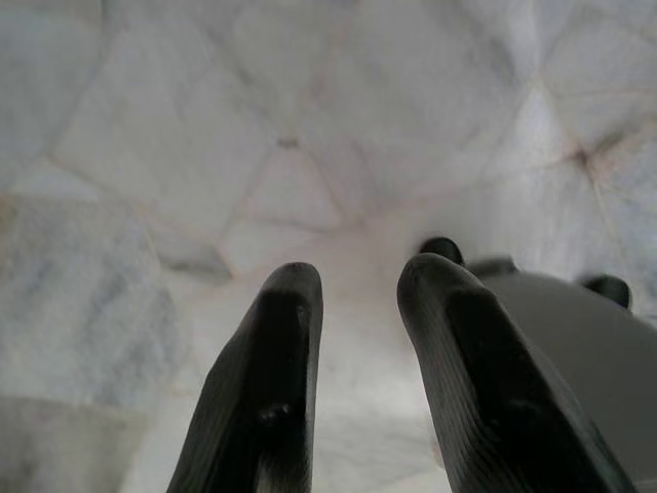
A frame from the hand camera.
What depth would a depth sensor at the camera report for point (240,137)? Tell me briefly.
67.4 centimeters from the camera.
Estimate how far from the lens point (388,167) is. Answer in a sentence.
It's 66.2 centimeters away.
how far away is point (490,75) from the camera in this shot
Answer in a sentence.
Its depth is about 66.1 centimeters.
